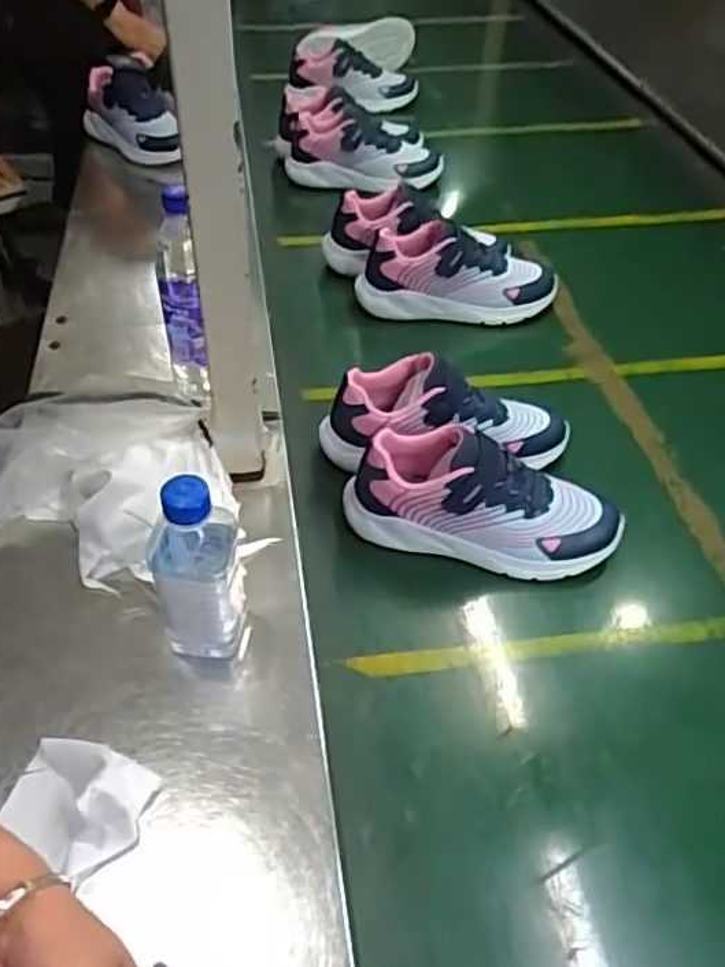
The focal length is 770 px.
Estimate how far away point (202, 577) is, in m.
0.53
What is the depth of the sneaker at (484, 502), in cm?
70.0
